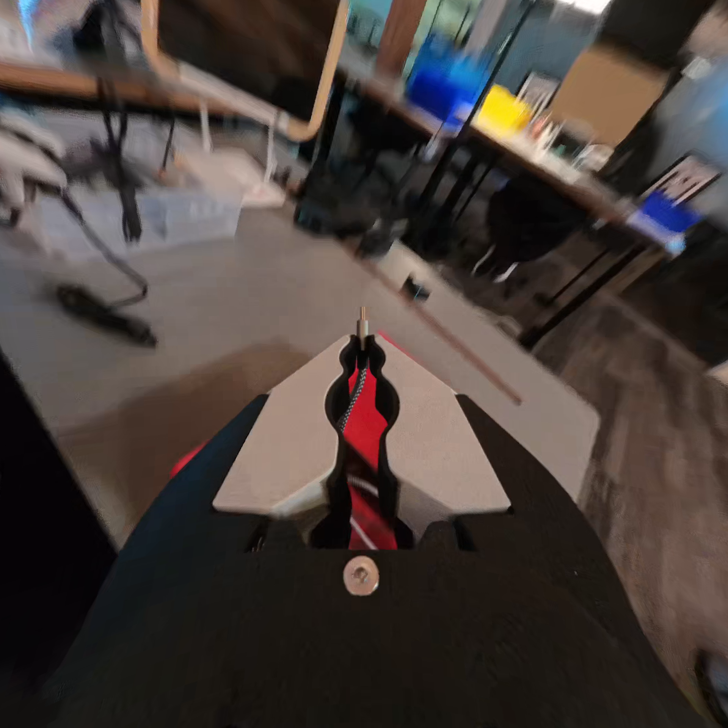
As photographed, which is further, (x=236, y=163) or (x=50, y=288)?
(x=236, y=163)

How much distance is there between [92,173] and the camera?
26.4 centimetres

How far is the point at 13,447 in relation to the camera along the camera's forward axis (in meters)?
0.311

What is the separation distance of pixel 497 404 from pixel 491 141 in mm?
1491

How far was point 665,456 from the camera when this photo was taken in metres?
1.875

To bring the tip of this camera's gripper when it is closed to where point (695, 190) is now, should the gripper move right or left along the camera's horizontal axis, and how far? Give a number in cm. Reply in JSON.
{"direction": "right", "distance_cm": 195.6}

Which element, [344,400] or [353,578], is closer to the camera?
[353,578]

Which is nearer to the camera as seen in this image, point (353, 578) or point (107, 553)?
point (353, 578)

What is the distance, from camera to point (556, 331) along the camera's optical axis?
236.6cm

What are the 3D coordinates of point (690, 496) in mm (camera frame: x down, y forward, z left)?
(751, 1732, -1850)

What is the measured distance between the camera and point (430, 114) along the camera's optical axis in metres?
1.710

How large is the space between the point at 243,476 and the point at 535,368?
0.746m

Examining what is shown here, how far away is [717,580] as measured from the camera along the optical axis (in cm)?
142.9

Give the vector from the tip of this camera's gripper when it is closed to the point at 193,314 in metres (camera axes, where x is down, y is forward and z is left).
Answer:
(-0.061, 0.300, 0.254)

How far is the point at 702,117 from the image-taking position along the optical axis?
2425mm

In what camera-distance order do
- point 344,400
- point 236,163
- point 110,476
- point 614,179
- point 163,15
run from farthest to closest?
1. point 614,179
2. point 236,163
3. point 163,15
4. point 110,476
5. point 344,400

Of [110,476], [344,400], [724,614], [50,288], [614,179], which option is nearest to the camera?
[344,400]

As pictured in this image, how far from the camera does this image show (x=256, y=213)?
0.669 metres

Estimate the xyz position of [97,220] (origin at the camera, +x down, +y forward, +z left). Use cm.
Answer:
(-19.1, 40.7, 35.5)

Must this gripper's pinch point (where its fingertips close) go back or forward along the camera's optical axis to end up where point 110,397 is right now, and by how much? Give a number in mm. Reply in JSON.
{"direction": "forward", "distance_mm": 193}

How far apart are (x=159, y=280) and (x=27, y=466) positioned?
28.3 centimetres

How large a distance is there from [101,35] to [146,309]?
80.2 cm

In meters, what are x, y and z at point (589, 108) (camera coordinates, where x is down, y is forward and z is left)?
(-1.038, 1.241, -0.914)

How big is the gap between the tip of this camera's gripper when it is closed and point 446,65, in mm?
2393

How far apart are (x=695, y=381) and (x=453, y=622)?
4.015 m

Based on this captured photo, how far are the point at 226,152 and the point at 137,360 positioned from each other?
0.673 meters

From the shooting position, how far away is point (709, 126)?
95.21 inches
